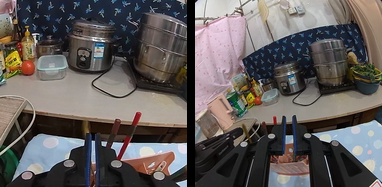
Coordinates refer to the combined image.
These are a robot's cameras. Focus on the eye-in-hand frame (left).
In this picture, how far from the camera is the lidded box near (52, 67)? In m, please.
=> 0.596
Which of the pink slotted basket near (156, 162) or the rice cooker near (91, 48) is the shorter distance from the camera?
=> pink slotted basket
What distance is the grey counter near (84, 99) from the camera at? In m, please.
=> 0.528
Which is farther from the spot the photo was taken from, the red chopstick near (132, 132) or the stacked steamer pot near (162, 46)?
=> stacked steamer pot
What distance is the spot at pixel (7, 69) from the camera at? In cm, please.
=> 64.5
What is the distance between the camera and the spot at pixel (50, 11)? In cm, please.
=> 78.3
